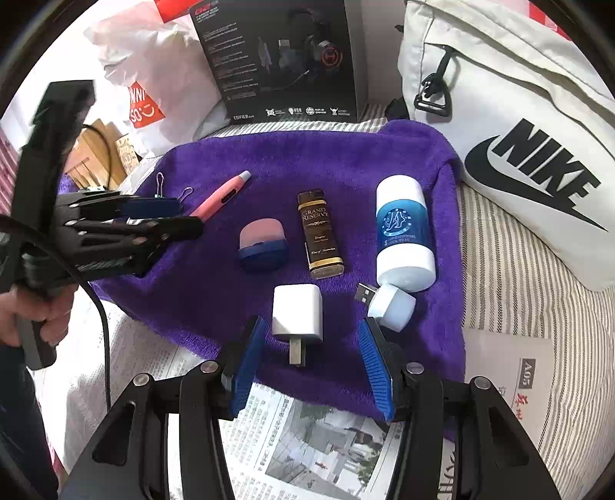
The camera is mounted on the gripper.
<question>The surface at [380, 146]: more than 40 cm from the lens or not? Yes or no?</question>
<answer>no</answer>
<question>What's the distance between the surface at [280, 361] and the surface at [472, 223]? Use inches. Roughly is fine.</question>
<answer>I get 7 in.</answer>
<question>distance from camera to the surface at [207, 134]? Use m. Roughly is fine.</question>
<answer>The depth is 0.33 m.</answer>
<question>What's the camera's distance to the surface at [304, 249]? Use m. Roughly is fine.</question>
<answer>0.17 m, roughly.</answer>
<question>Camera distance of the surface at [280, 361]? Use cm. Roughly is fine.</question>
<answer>Looks like 13 cm.</answer>
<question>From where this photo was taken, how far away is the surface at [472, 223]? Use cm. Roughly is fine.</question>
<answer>That's 17 cm.</answer>
